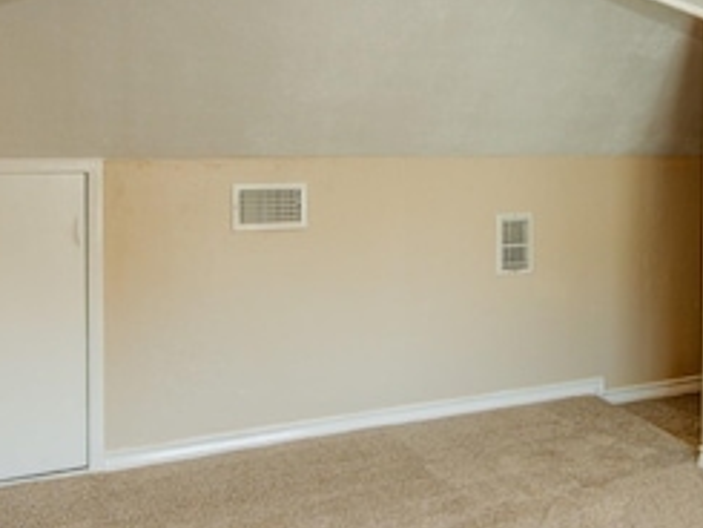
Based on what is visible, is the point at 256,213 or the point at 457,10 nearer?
the point at 457,10

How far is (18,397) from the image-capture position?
404 centimetres

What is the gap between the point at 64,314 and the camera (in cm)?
403

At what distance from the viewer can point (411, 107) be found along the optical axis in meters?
3.95

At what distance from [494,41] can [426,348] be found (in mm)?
1644

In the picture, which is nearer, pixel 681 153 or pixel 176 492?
pixel 176 492

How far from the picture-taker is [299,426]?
14.4 ft

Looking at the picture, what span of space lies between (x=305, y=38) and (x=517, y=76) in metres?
1.00

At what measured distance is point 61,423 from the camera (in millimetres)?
4101

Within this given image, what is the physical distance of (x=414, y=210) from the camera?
14.4 ft

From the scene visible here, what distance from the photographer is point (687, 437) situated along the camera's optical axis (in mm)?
4021

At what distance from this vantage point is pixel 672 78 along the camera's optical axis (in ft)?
13.6

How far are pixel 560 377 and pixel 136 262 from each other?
223 cm

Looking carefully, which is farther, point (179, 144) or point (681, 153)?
point (681, 153)

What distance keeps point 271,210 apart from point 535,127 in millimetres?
1326

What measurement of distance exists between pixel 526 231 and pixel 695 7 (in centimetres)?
230

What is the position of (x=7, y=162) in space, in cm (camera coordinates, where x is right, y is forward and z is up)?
(-131, 387, 43)

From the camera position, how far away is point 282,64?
358 cm

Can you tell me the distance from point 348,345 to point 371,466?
67 cm

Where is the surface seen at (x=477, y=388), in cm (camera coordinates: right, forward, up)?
(68, 463, -65)

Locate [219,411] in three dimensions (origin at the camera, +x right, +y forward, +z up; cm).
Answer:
(-54, 426, -64)
